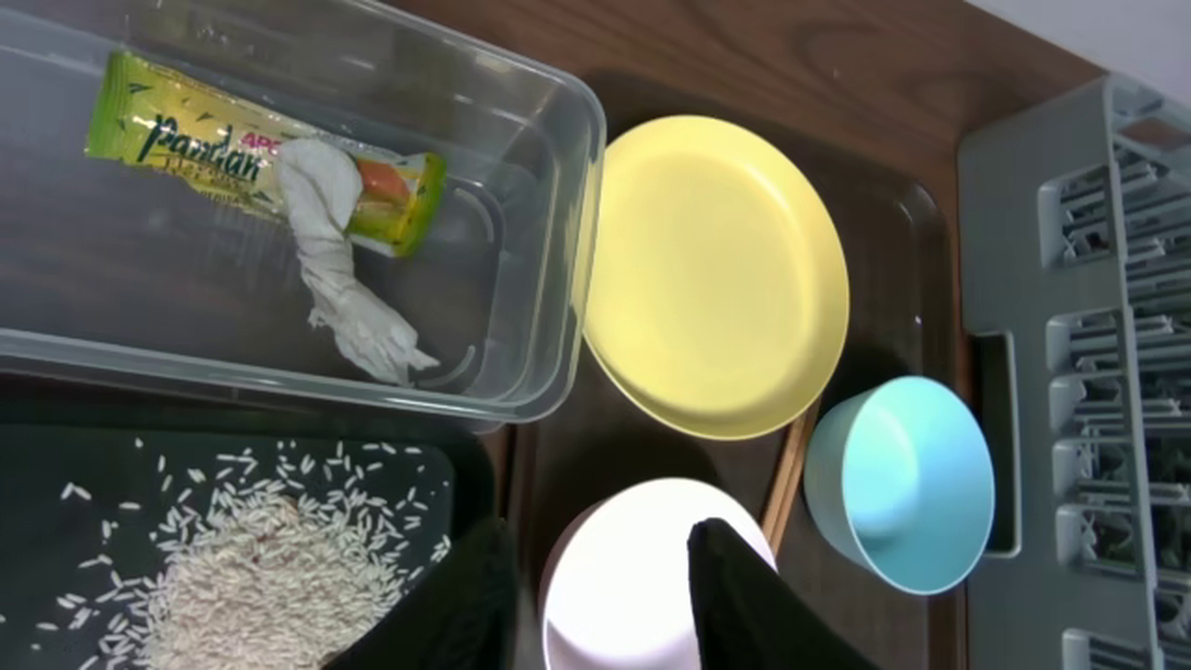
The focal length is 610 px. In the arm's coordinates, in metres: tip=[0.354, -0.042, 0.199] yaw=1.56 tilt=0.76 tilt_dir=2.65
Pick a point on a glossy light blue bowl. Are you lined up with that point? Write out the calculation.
Glossy light blue bowl: pixel (899, 466)
Spot straight below the gripper: (418, 488)
Offset right in the picture ≈ 0.298 m
Offset up in the picture ≈ 0.011 m
Picture right, in the arm's axes = (cos(yaw), sin(yaw)) = (cos(1.56), sin(1.56)) = (0.011, 1.000)
Picture up, in the arm's axes = (-sin(yaw), cos(yaw)) = (-1.000, 0.011)
Move = offset right * picture right + offset up * picture up = 0.298 * (0.011, 1.000) + 0.011 * (-1.000, 0.011) = (-0.008, 0.298) m
Goal = tip + move = (0.354, -0.042) + (-0.008, 0.298) = (0.346, 0.256) m
Length of the move = sqrt((-0.008)^2 + 0.298^2) = 0.298 m
Lined up (within 0.02 m)? 0.298 >= 0.02, so no
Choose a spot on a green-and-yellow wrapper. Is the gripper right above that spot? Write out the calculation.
Green-and-yellow wrapper: pixel (179, 129)
Spot straight below the gripper: (418, 488)
Offset right in the picture ≈ -0.110 m
Offset up in the picture ≈ 0.146 m
Picture right, in the arm's axes = (cos(yaw), sin(yaw)) = (cos(1.56), sin(1.56)) = (0.011, 1.000)
Picture up, in the arm's axes = (-sin(yaw), cos(yaw)) = (-1.000, 0.011)
Move = offset right * picture right + offset up * picture up = -0.110 * (0.011, 1.000) + 0.146 * (-1.000, 0.011) = (-0.147, -0.108) m
Goal = tip + move = (0.354, -0.042) + (-0.147, -0.108) = (0.207, -0.150) m
Length of the move = sqrt((-0.147)^2 + (-0.108)^2) = 0.182 m
Lined up (within 0.02 m)? 0.182 >= 0.02, so no
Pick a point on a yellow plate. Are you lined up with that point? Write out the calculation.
Yellow plate: pixel (717, 304)
Spot straight below the gripper: (418, 488)
Offset right in the picture ≈ 0.163 m
Offset up in the picture ≈ 0.105 m
Picture right, in the arm's axes = (cos(yaw), sin(yaw)) = (cos(1.56), sin(1.56)) = (0.011, 1.000)
Picture up, in the arm's axes = (-sin(yaw), cos(yaw)) = (-1.000, 0.011)
Move = offset right * picture right + offset up * picture up = 0.163 * (0.011, 1.000) + 0.105 * (-1.000, 0.011) = (-0.103, 0.164) m
Goal = tip + move = (0.354, -0.042) + (-0.103, 0.164) = (0.251, 0.122) m
Length of the move = sqrt((-0.103)^2 + 0.164^2) = 0.194 m
Lined up (within 0.02 m)? 0.194 >= 0.02, so no
